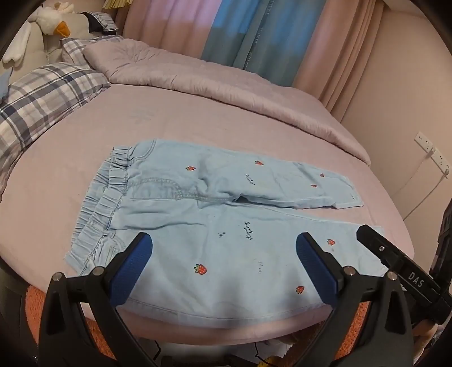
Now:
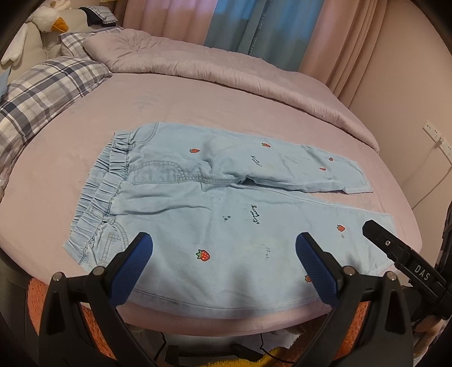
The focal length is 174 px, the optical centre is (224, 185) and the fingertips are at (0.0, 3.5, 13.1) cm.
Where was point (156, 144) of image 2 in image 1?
[154, 161]
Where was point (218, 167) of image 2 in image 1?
[214, 186]
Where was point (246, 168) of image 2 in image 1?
[240, 187]
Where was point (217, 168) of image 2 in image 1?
[213, 187]
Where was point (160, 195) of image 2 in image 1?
[159, 212]
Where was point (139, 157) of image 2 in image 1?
[138, 173]
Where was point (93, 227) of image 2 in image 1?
[94, 240]
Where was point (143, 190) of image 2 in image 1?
[143, 207]
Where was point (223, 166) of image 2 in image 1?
[219, 185]
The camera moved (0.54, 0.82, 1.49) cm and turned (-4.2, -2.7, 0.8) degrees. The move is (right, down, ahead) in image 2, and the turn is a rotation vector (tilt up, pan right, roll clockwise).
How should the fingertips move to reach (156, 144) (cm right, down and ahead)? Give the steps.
Match in image 1: (154, 161)
Lens distortion: small
Without the rotation = (154, 161) rotated by (4.2, 2.7, -0.8) degrees = (162, 149)
Parallax in x = 162 - 156 = 6 px, too small to triangulate
Depth ≈ 30.0 cm
Right of the camera ≈ -12.7 cm
Down from the camera ≈ -7.5 cm
Offset = (right, down, depth) - fingertips = (-12.7, -7.5, 30.0) - (0.0, 3.5, 13.1) = (-12.7, -11.0, 16.9) cm
Between the fingers? no
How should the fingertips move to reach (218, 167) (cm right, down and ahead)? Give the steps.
Match in image 1: (214, 186)
Lens distortion: small
Without the rotation = (214, 186) rotated by (4.2, 2.7, -0.8) degrees = (222, 173)
Parallax in y = 173 - 167 = 6 px, too small to triangulate
Depth ≈ 29.8 cm
Right of the camera = (x - centre x) · depth / focal length = (218 - 224) · 29.8 / 174 = -1.0 cm
Down from the camera = (y - centre y) · depth / focal length = (167 - 185) · 29.8 / 174 = -3.1 cm
Offset = (right, down, depth) - fingertips = (-1.0, -3.1, 29.8) - (0.0, 3.5, 13.1) = (-1.0, -6.6, 16.7) cm
Between the fingers? no
